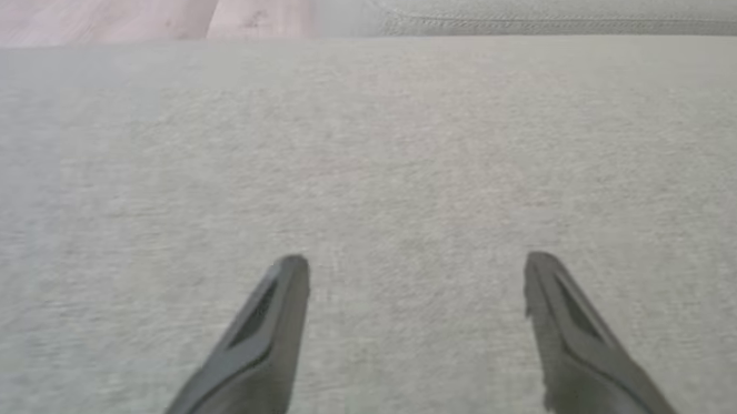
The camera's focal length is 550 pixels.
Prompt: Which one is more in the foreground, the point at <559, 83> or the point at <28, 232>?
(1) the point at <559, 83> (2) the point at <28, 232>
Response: 2

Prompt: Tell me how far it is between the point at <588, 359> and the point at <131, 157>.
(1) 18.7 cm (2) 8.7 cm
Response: 1

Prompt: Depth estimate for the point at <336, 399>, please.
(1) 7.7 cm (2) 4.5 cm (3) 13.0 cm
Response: 3

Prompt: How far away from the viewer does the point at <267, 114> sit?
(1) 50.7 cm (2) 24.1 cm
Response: 2

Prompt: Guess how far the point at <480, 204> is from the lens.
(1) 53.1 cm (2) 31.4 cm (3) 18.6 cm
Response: 3

